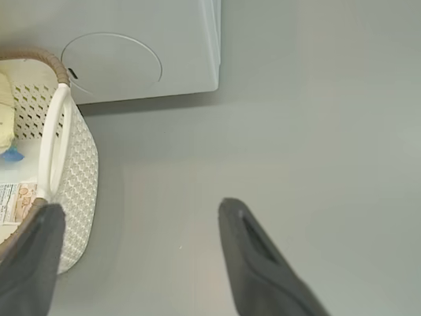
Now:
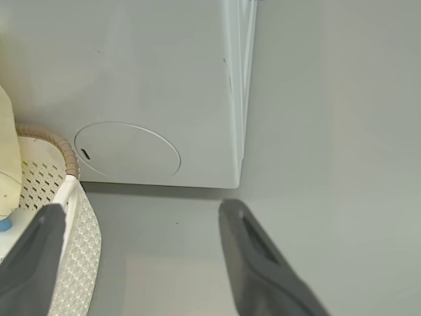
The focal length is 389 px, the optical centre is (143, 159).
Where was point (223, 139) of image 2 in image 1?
[197, 38]
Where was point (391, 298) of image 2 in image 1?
[357, 165]
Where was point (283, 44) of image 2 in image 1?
out of view
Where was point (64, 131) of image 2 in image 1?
[52, 47]
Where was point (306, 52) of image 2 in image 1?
out of view
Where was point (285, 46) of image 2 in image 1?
out of view
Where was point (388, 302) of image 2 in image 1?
[354, 169]
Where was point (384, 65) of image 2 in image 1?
out of view
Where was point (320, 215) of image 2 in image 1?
[292, 106]
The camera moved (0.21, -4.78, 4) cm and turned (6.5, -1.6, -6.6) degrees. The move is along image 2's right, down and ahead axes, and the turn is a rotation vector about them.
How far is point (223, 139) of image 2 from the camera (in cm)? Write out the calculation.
Match in image 1: (197, 38)
Lens distortion: small
Without the rotation = (197, 38) rotated by (-6.5, 1.6, 6.6) degrees = (217, 92)
Parallax in y = 92 - 139 = -47 px
Pixels from centre = 92 - 159 = -67 px
Depth = (focal length · move down - pixels from centre · move ahead) / parallax = (389 · (-4.78) - (-67) · 4) / (-47) = (-1859.42 - (-268)) / (-47) = -1591.42 / (-47) = 33.9 cm
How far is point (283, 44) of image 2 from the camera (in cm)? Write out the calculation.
Match in image 1: out of view, so can't triangulate
Estimated depth ≈ 54.5 cm
